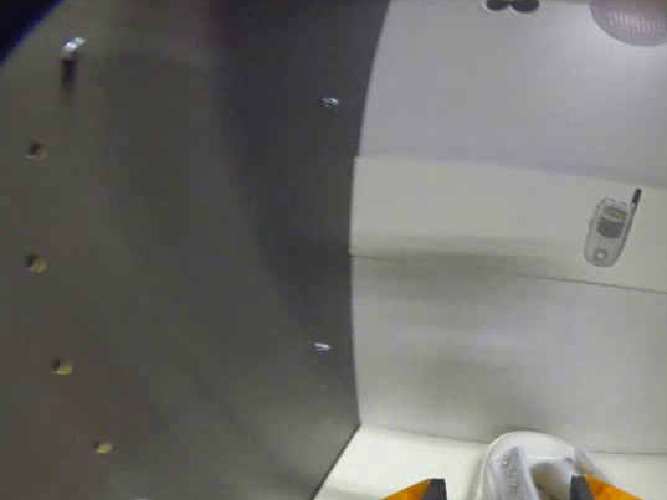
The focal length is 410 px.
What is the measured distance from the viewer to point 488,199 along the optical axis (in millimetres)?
225

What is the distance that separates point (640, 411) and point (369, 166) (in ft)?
0.89

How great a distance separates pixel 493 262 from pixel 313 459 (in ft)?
0.60

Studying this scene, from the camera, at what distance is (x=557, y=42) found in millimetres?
193

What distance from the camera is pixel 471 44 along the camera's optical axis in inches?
8.45

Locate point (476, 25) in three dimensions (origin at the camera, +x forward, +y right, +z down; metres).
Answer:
(0.211, 0.067, -0.165)

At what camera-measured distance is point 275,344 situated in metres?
0.20

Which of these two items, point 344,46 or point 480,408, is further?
point 480,408

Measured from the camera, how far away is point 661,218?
0.18m

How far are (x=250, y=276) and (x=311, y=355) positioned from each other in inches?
3.17

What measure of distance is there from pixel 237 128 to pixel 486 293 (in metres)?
0.18

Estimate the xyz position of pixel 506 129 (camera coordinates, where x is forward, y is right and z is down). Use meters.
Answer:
(0.216, 0.093, -0.084)

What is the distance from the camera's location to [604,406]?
8.46 inches

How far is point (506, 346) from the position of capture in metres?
0.24

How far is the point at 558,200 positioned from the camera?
20.7 centimetres

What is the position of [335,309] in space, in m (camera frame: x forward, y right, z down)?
(0.259, 0.001, 0.042)

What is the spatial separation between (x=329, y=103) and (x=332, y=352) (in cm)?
17.2

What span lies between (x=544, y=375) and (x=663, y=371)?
0.09 metres

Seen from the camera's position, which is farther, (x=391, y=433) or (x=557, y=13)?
(x=391, y=433)

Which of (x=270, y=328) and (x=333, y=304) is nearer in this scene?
(x=270, y=328)

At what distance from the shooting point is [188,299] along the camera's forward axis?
0.15 m

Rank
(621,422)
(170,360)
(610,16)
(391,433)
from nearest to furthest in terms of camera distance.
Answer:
(170,360) < (610,16) < (621,422) < (391,433)

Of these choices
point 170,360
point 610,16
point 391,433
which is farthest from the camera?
point 391,433
